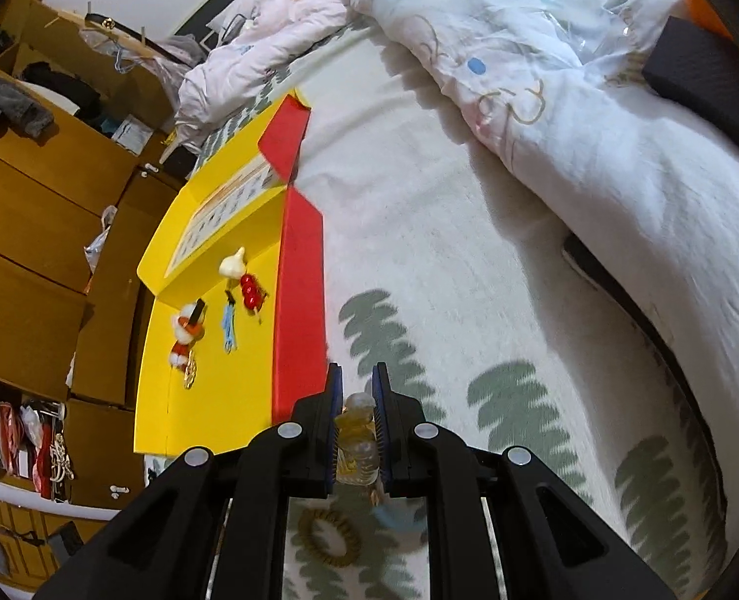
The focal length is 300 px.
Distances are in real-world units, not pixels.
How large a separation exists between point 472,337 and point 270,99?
66.4 centimetres

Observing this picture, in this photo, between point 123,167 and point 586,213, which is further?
point 123,167

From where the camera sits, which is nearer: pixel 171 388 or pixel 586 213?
pixel 586 213

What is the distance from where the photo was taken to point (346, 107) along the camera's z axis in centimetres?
37.4

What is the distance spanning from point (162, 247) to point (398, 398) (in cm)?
53.0

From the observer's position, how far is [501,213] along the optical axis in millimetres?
215

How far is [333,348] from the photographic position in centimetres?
24.2

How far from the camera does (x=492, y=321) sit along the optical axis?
7.62 inches

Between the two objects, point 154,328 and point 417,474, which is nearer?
point 417,474

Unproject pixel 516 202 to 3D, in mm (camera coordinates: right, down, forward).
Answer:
(115, -75, 210)

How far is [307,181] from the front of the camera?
34.5 centimetres

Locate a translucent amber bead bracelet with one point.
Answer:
[356, 441]

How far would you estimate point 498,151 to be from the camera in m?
0.202

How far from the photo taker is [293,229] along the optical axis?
0.853 ft

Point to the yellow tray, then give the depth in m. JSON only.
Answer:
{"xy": [223, 404], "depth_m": 0.291}

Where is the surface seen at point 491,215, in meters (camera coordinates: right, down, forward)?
(0.096, -0.065, 0.219)

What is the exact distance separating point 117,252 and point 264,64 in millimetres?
897

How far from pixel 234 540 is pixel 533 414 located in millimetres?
172

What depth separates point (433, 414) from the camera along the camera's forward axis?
0.605 feet
